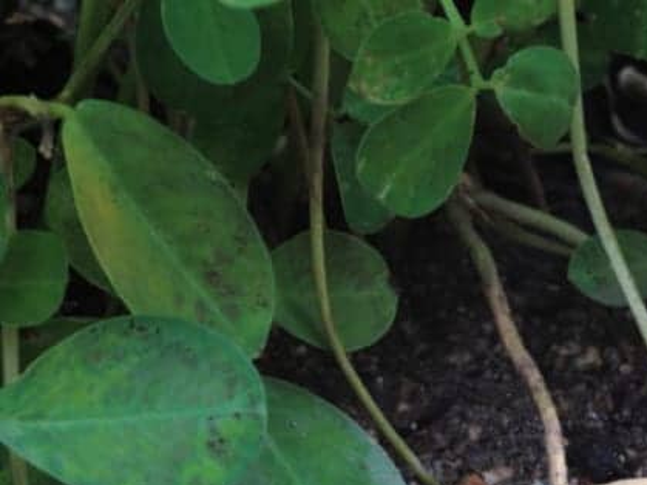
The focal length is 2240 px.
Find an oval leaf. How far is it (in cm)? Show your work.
Position in the image: (167, 224)
Edges: (74, 113), (263, 345)
Span in pixels = √((263 - 74)² + (345 - 113)²) = 299 px
Physical span ≈ 4.3 cm
Distance = focal length · physical span / span in pixels = 2240 · 4.3 / 299 = 32.2 cm
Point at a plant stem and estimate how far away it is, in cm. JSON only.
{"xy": [321, 266], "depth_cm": 35.5}
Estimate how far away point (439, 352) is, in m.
0.40
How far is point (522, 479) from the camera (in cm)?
37.5
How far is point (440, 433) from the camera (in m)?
0.39
